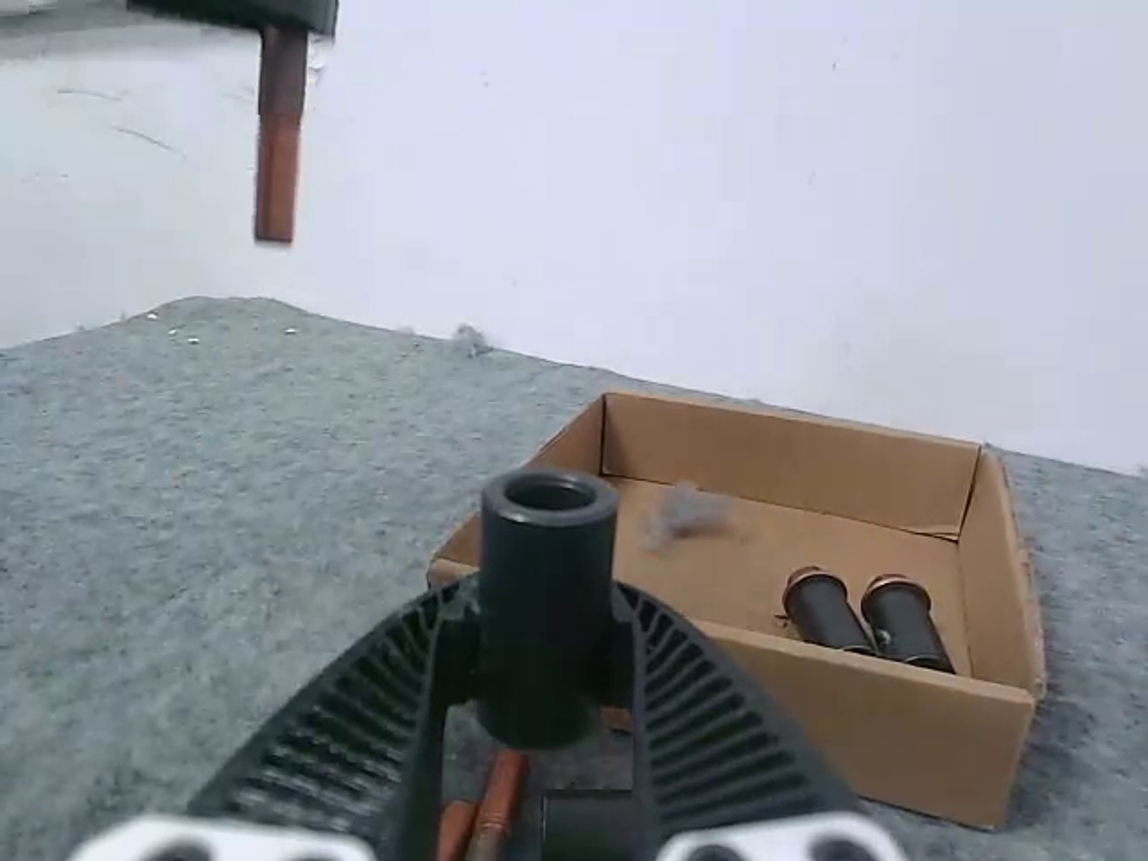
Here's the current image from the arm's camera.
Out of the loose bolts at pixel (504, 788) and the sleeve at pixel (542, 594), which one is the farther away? loose bolts
